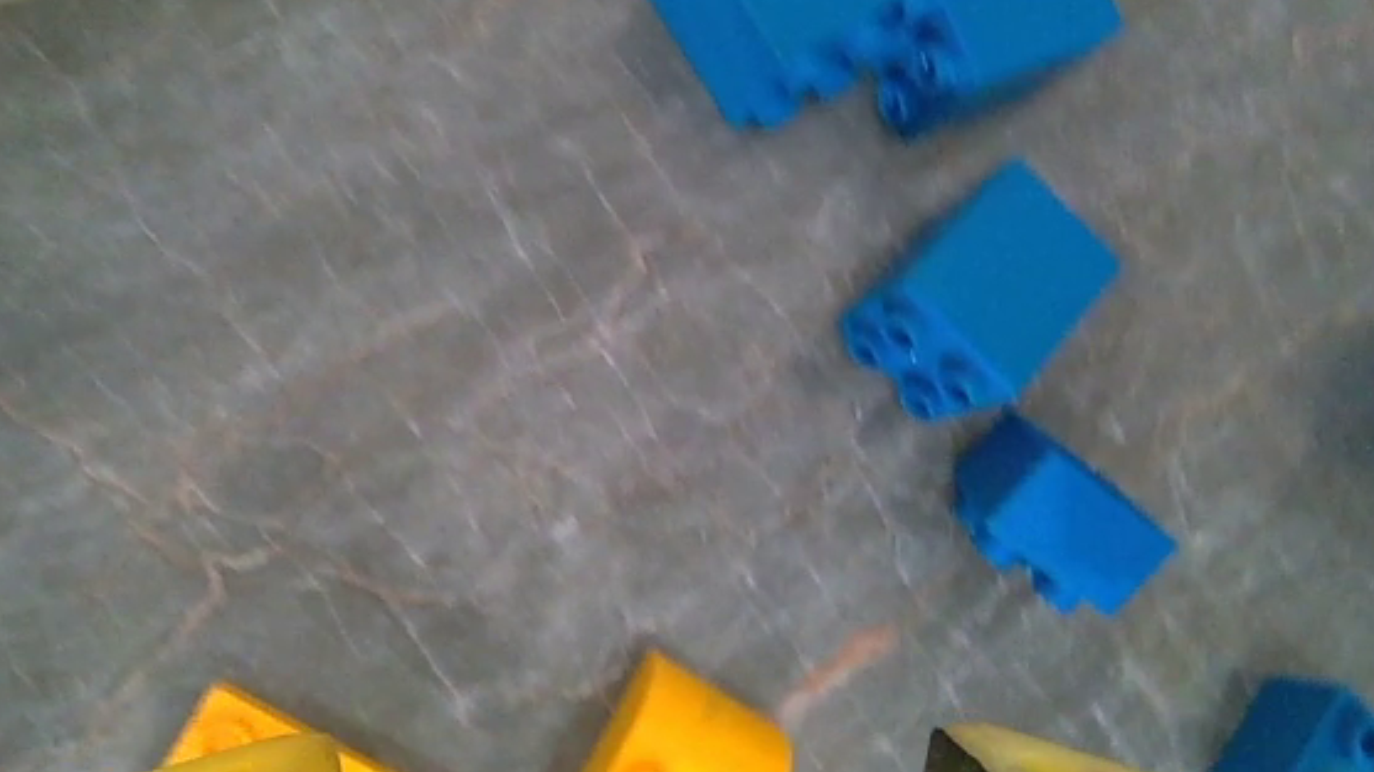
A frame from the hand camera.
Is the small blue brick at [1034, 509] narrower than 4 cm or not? yes
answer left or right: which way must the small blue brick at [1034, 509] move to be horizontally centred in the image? left
